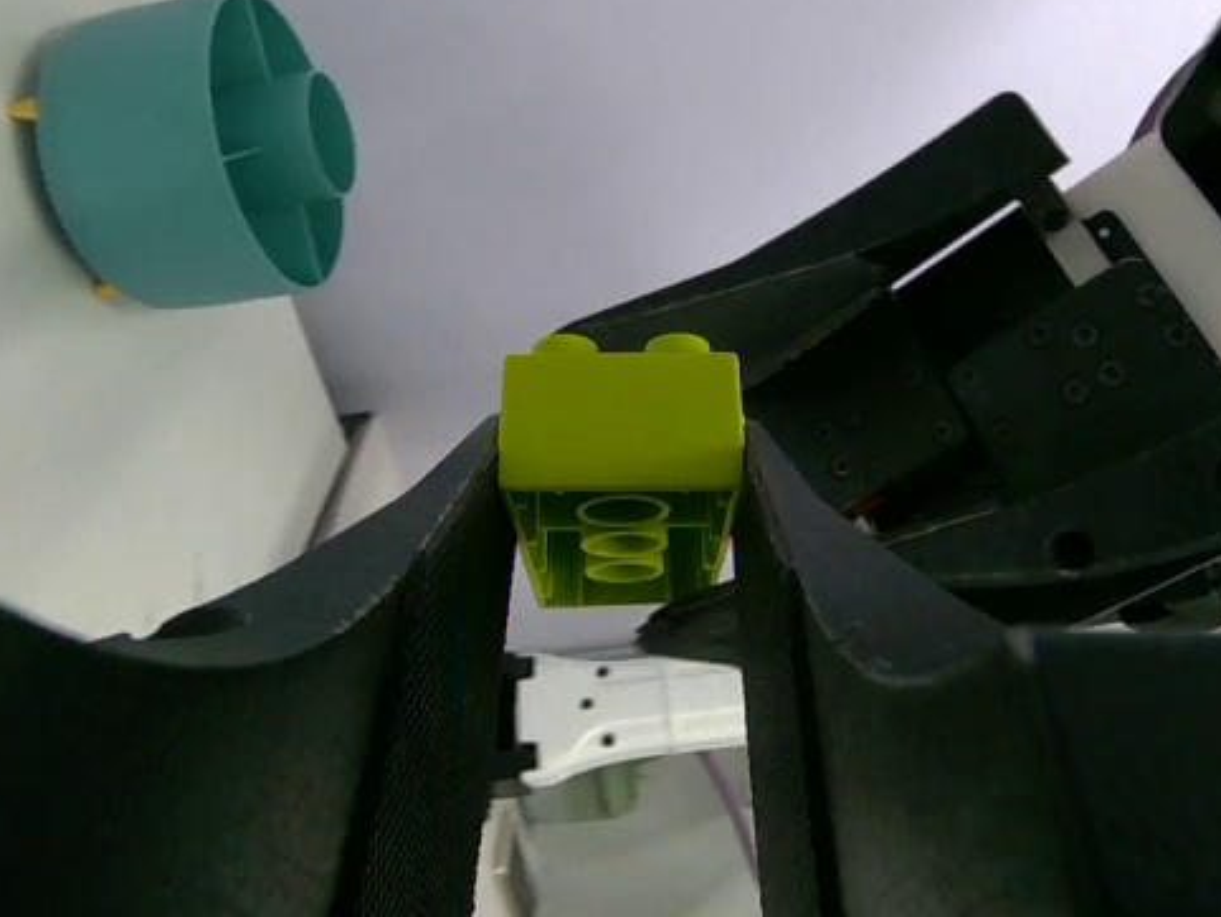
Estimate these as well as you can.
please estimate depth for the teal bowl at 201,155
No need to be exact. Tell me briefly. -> The teal bowl at 201,155 has a depth from the camera of 41cm.
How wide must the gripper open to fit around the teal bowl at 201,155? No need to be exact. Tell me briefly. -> The teal bowl at 201,155 measures 14cm across.
